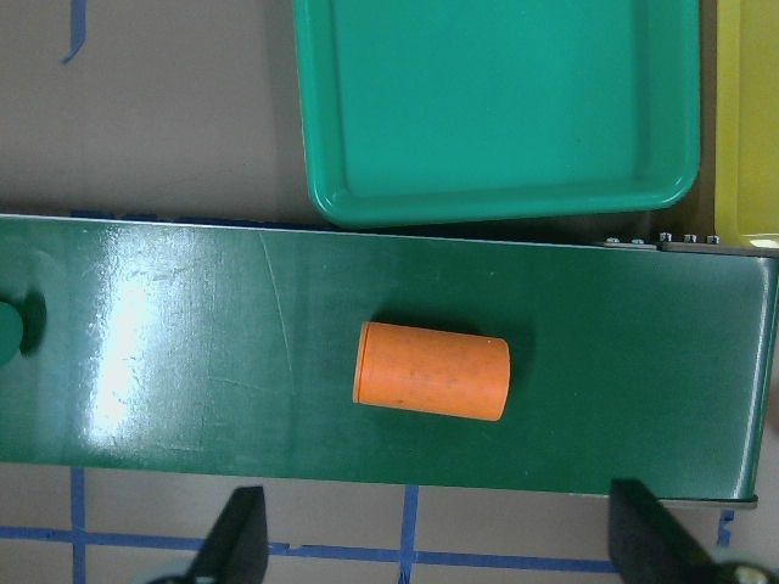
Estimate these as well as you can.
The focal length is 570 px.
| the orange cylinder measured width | 4.4 cm |
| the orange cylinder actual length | 8.2 cm |
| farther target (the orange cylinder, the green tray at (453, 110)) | the green tray |
